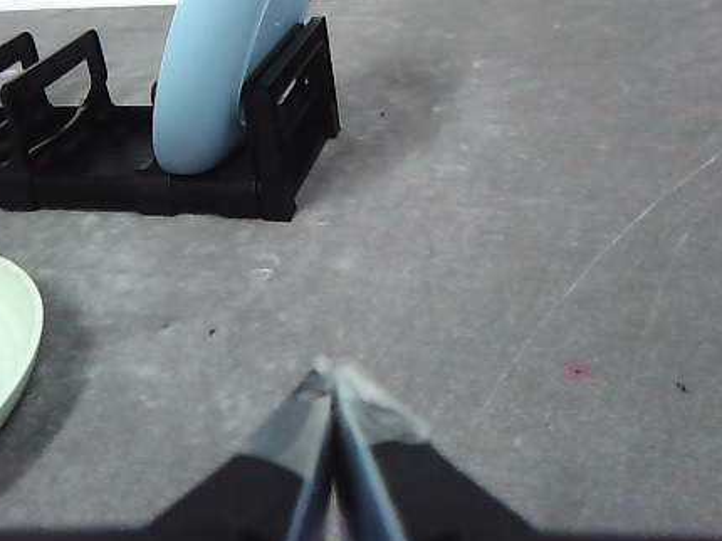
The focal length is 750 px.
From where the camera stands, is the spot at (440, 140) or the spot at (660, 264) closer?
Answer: The spot at (660, 264)
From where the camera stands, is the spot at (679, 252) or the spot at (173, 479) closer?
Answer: The spot at (173, 479)
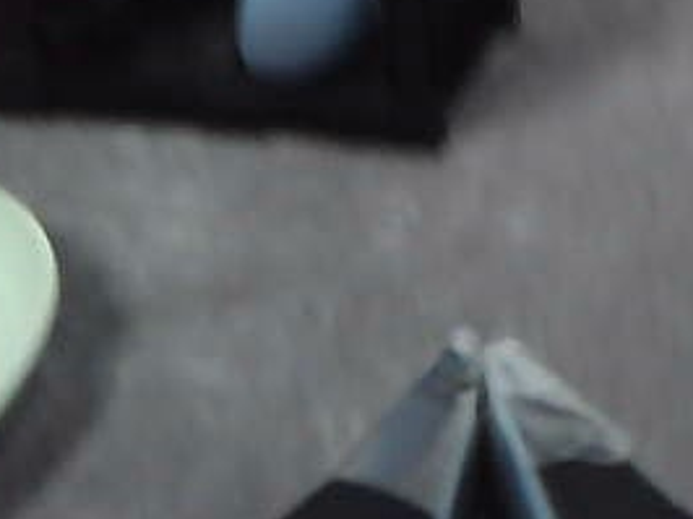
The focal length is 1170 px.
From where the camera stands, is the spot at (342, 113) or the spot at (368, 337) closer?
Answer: The spot at (368, 337)
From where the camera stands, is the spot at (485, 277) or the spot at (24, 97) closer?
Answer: The spot at (485, 277)
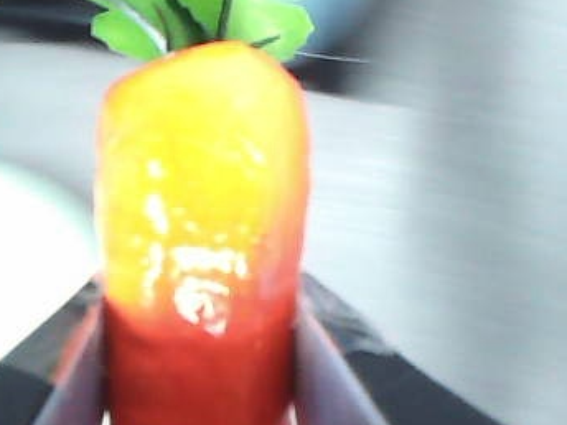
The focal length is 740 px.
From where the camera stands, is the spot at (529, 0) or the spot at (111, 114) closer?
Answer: The spot at (111, 114)
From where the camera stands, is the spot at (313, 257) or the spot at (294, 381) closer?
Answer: The spot at (294, 381)
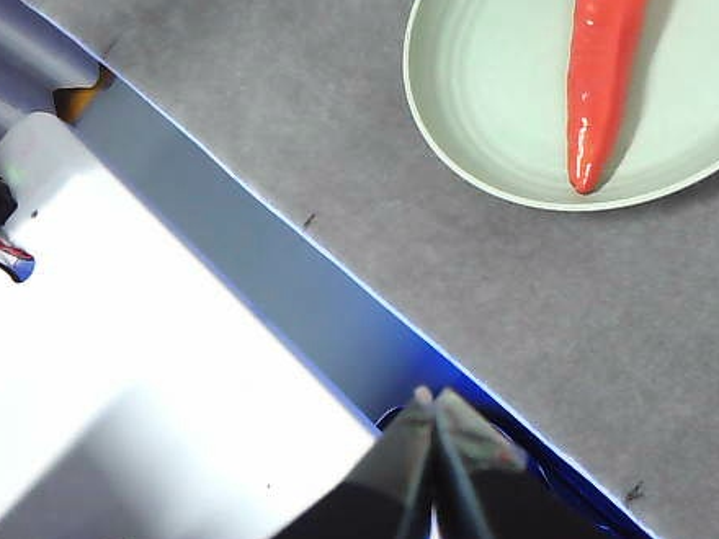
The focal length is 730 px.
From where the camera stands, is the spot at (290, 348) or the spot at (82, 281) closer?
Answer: The spot at (290, 348)
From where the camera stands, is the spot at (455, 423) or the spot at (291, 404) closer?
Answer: The spot at (455, 423)
